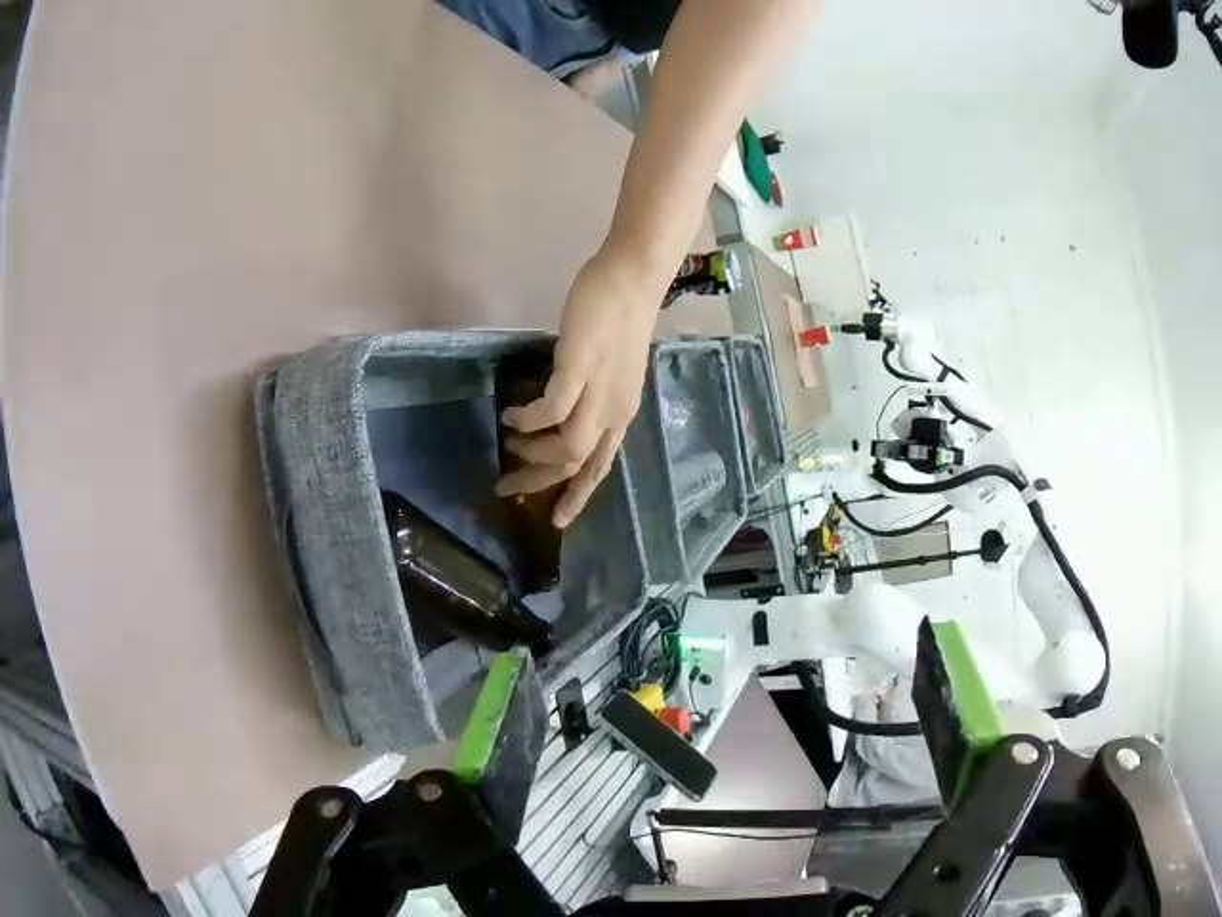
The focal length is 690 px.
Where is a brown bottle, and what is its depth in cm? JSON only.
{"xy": [451, 583], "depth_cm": 40.1}
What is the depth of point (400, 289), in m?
0.465
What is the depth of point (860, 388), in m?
3.223
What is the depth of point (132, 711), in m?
0.249
